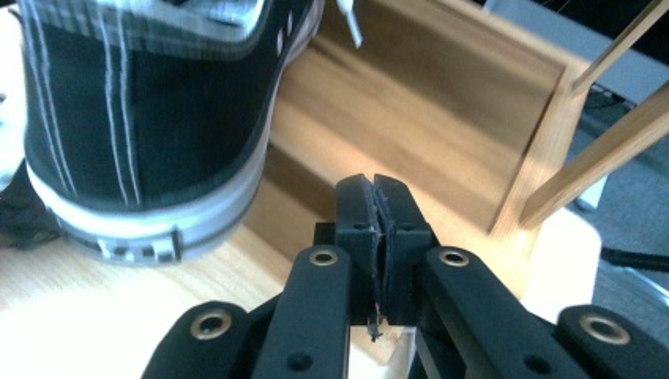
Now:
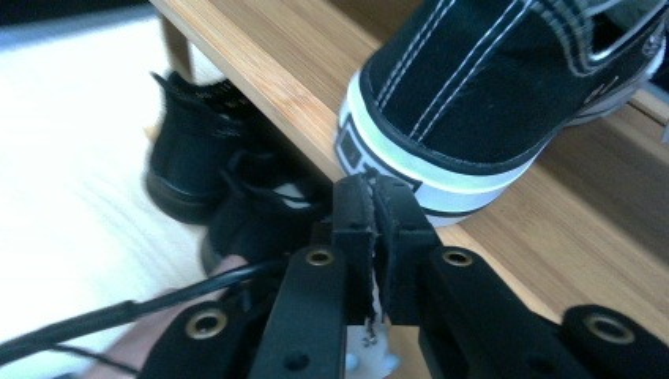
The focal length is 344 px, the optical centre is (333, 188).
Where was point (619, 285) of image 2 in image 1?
[336, 81]
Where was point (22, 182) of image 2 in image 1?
out of view
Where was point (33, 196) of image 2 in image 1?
out of view
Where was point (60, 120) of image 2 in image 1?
out of view
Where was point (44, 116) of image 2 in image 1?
out of view
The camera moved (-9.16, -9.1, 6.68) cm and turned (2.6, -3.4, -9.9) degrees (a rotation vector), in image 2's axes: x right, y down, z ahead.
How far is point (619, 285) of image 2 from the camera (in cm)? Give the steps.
Same point in image 1: (336, 81)
Lens distortion: small
Corrected for the turn = (336, 81) rotated by (-2.6, 3.4, 9.9) degrees = (373, 101)
Disparity in x = 373 - 619 = -246 px
Pixels from centre = 373 - 333 = 40 px
Depth = (focal length * move right - pixels from centre * move ahead) / disparity = (344 * (-9.16) - 40 * 6.68) / (-246) = (-3151.04 - 267.2) / (-246) = -3418.24 / (-246) = 13.9 cm
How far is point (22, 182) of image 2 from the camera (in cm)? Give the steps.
Same point in image 1: out of view, so can't triangulate
Depth ≈ 29.3 cm
